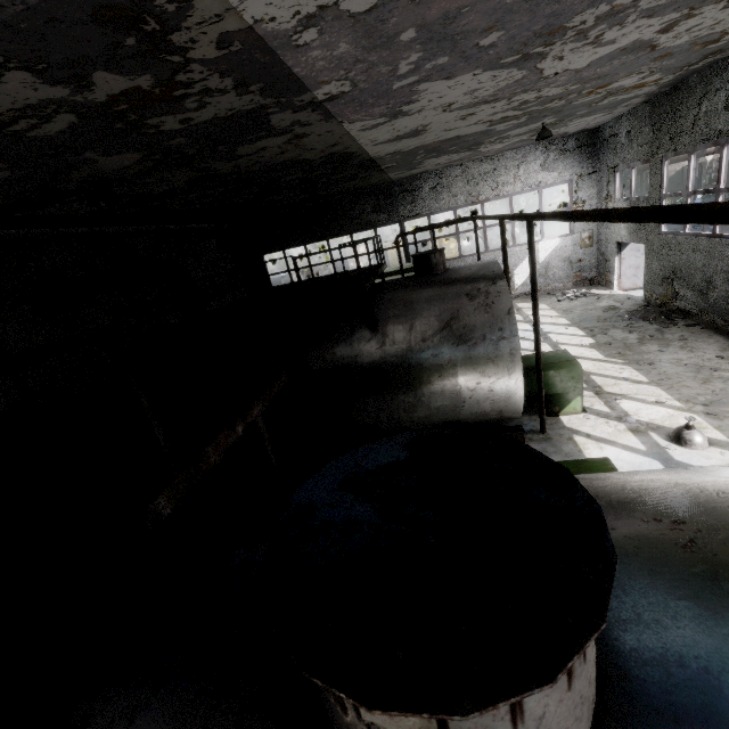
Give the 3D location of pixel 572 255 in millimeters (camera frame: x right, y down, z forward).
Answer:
(10212, -5344, 17906)

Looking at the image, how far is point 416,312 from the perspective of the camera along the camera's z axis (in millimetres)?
7172

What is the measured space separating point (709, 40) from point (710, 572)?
1116cm

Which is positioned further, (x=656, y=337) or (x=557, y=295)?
(x=557, y=295)

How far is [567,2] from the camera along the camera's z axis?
4.47 m

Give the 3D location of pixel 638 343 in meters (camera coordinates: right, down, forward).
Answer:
(8.28, -0.64, 11.02)

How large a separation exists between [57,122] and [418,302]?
5.85m

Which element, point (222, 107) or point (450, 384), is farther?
point (450, 384)

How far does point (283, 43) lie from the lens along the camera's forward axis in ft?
12.8

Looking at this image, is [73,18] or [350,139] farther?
[350,139]

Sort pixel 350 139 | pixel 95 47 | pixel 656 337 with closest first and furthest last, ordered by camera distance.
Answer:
pixel 95 47 → pixel 350 139 → pixel 656 337

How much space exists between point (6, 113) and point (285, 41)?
316cm

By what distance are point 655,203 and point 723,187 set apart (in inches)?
121

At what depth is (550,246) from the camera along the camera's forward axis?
17922 millimetres

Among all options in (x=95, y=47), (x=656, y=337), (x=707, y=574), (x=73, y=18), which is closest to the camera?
(x=707, y=574)

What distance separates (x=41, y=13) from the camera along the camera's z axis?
2.76 meters

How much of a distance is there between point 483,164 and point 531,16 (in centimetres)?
1391

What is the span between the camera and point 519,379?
6812mm

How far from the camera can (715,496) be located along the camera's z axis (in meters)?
1.38

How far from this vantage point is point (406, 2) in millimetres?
3701

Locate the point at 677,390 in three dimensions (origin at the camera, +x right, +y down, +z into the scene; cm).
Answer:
(716, 59, 835)

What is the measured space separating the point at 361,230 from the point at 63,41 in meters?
16.7

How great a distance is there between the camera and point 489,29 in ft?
15.3
